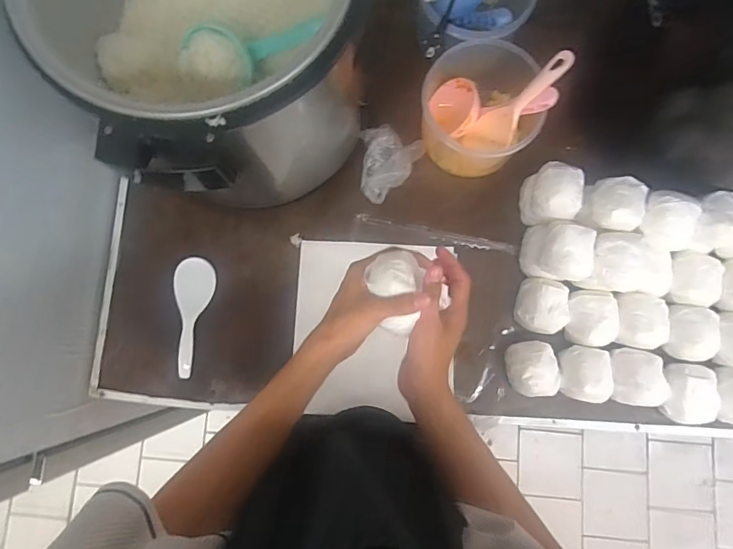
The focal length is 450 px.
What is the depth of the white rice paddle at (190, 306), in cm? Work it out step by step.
Edge pixels: (190, 256), (189, 378)
Physical size ≈ 19.3 cm
Apparent size = √((190 − 189)² + (378 − 256)²) = 122 px
Depth = focal length × physical size / apparent size = 450 × 19.3 / 122 = 71.2 cm
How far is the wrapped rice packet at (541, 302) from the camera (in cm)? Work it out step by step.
Edge pixels: (513, 310), (569, 310)
Physical size ≈ 8.6 cm
Apparent size = 569 − 513 = 56 px
Depth = focal length × physical size / apparent size = 450 × 8.6 / 56 = 69.1 cm
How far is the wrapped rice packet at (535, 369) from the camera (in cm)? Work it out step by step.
Edge pixels: (532, 340), (532, 397)
Physical size ≈ 8.7 cm
Apparent size = 397 − 340 = 57 px
Depth = focal length × physical size / apparent size = 450 × 8.7 / 57 = 68.7 cm
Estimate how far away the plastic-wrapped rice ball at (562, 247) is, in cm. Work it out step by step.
Edge pixels: (519, 251), (594, 251)
Physical size ≈ 11.4 cm
Apparent size = 594 − 519 = 75 px
Depth = focal length × physical size / apparent size = 450 × 11.4 / 75 = 68.4 cm
